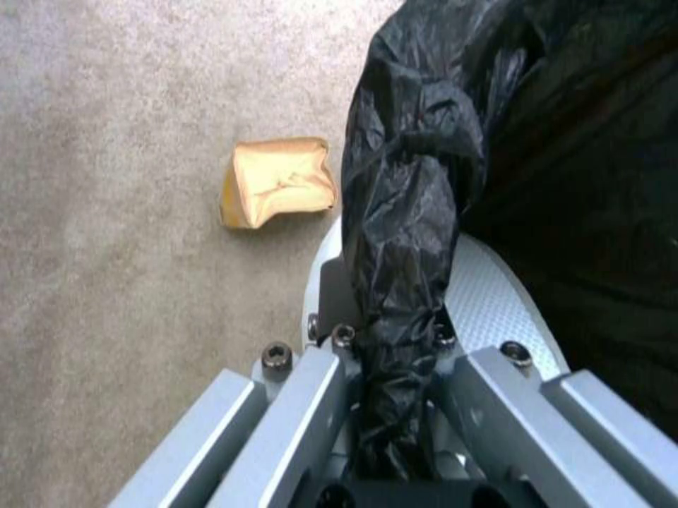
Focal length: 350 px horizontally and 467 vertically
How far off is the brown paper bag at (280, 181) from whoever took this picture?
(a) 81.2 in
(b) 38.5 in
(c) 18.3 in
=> c
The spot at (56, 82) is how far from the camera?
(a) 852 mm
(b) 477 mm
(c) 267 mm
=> b
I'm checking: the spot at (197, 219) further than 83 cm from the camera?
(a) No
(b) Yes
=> a
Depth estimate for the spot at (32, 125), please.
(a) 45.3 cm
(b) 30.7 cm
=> a
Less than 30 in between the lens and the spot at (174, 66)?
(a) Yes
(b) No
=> a
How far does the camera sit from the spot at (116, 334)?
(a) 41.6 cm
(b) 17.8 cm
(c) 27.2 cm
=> a
